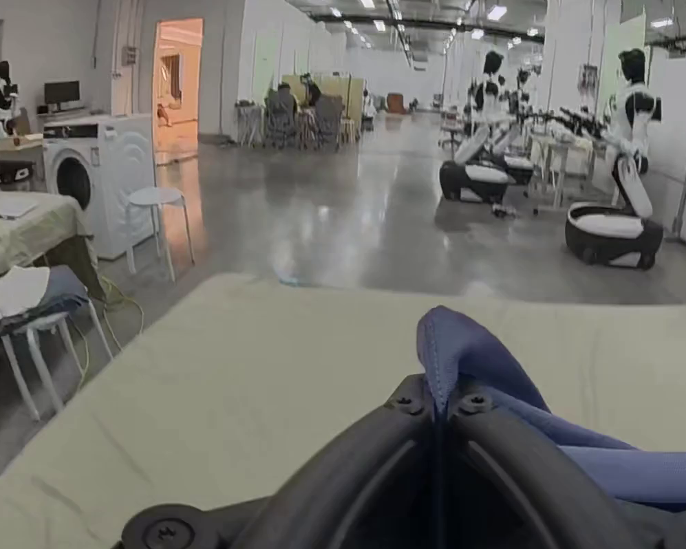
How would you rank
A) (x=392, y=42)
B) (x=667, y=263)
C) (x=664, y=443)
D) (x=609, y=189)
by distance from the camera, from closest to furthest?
(x=664, y=443), (x=667, y=263), (x=609, y=189), (x=392, y=42)

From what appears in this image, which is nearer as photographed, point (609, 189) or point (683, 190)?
point (683, 190)

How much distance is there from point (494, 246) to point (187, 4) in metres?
7.22

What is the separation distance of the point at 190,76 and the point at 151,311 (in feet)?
22.62

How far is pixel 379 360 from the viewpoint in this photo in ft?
2.73

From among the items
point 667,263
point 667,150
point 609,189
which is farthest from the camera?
point 609,189

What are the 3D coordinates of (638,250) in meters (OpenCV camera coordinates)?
(2.029, -0.106, 2.171)

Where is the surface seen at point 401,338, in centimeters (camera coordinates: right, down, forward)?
(13.2, 15.1, 90.9)

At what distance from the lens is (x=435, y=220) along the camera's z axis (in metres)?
3.42

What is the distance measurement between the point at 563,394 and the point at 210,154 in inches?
255.48

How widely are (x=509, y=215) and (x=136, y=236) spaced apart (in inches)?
125.28

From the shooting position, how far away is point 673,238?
273.1cm

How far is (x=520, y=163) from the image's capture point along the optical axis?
15.231 feet

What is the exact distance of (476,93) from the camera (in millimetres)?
3423

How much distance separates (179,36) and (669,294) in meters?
8.86

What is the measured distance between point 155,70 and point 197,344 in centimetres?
797.0

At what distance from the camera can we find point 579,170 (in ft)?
15.83

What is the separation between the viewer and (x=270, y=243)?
115.03 inches

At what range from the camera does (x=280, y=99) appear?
6.54m

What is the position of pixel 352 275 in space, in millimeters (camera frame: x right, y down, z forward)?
(58, 7, 2457)

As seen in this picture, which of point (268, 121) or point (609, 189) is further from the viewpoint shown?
point (268, 121)

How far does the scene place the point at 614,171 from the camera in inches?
87.62

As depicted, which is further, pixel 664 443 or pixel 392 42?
pixel 392 42
